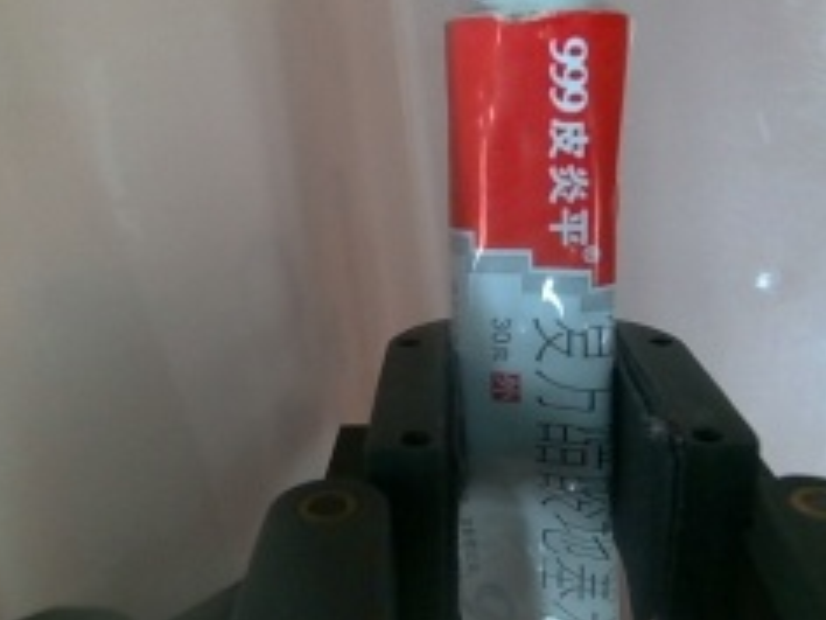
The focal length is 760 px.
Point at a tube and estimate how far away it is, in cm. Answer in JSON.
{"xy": [537, 47], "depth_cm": 8.6}
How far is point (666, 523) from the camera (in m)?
0.08
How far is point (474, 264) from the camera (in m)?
0.09
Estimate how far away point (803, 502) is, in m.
0.07
